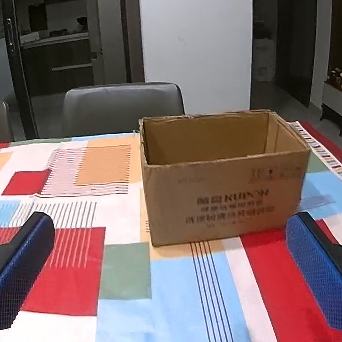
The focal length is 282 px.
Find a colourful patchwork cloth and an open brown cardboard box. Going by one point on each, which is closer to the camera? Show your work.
Colourful patchwork cloth: pixel (82, 235), depth: about 42.7 cm
Open brown cardboard box: pixel (221, 177), depth: about 35.1 cm
Compare the depths: 35.1 < 42.7
Closer: open brown cardboard box
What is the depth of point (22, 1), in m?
3.132
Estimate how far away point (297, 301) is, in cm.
29.2
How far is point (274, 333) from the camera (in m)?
0.257
